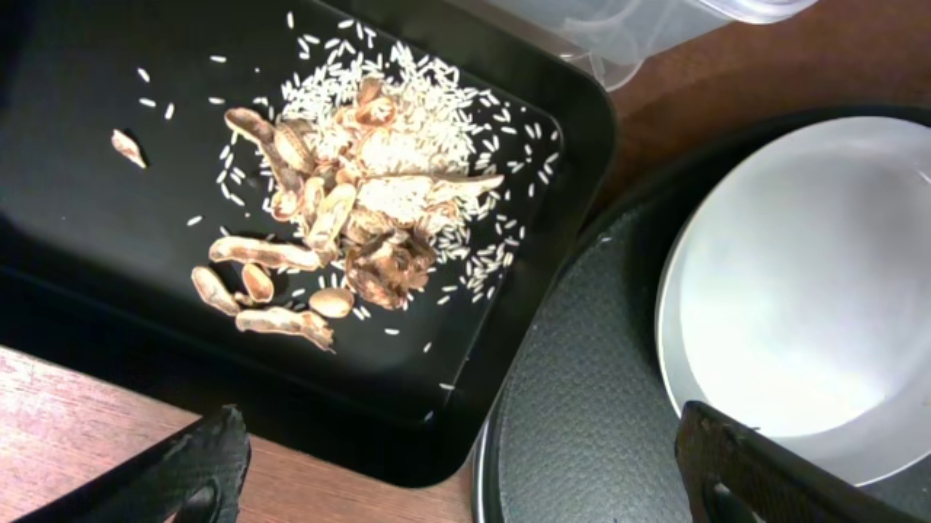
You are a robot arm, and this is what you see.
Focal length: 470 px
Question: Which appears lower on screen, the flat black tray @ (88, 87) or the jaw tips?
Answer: The jaw tips are lower in the photo.

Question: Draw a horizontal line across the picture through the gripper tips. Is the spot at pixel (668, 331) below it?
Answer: No.

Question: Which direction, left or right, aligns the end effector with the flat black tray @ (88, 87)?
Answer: To bring the tool in line with the flat black tray @ (88, 87), nudge it left.

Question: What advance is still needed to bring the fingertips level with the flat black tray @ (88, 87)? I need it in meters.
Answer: The along-axis distance from the fingertips to the flat black tray @ (88, 87) works out to 0.14 m.

